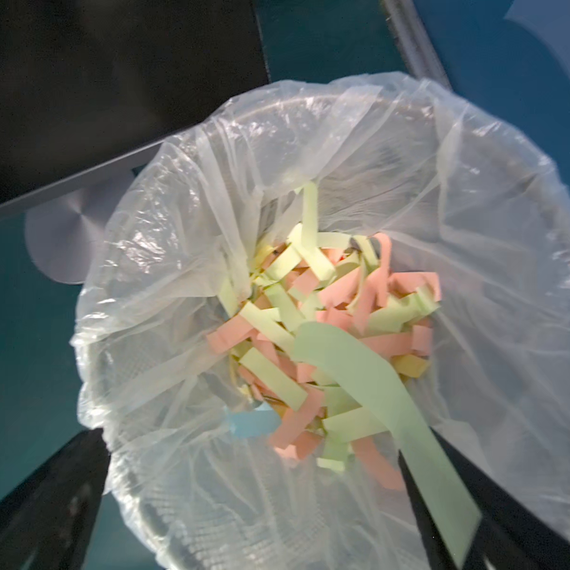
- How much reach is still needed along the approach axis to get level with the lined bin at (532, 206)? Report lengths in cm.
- Approximately 8.0cm.
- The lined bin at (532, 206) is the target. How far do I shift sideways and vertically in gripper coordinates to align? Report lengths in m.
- Right 0.128m and up 0.047m.
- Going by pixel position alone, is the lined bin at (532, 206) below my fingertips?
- No.
